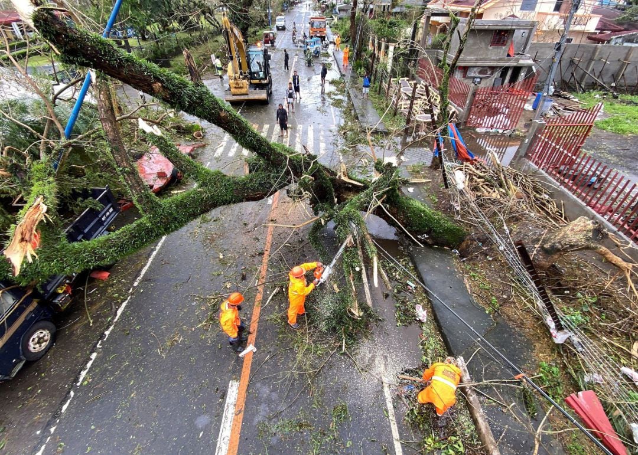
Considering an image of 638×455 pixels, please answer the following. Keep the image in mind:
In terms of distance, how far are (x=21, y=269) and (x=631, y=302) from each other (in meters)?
9.96

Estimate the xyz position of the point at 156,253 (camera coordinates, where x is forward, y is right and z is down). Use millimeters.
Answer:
(6785, -3899, 623)

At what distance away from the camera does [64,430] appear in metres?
3.93

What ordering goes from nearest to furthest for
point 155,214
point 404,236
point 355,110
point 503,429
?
point 503,429 < point 155,214 < point 404,236 < point 355,110

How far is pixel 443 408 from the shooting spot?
3613 mm

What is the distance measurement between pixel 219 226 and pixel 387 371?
5.40m

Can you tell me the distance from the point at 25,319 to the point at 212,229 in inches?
150

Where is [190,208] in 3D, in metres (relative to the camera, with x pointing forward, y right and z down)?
(5.39, -2.45, -0.37)

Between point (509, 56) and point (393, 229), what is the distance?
16272 millimetres

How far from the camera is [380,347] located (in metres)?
4.91

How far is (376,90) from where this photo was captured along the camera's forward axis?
1723 cm

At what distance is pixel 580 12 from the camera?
76.3 ft

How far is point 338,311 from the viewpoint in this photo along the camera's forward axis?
16.3 ft

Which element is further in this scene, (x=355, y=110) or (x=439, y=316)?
(x=355, y=110)

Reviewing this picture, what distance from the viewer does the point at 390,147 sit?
36.4ft

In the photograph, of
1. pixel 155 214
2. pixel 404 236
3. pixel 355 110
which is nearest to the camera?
pixel 155 214

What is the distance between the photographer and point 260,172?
6039 mm

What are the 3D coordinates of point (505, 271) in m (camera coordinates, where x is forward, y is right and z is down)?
(6.19, 4.07, 0.96)

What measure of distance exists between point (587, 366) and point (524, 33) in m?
19.6

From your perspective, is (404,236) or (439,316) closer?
(439,316)

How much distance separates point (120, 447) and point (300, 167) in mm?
5312

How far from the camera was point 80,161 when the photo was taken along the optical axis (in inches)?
279

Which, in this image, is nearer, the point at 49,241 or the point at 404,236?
the point at 49,241
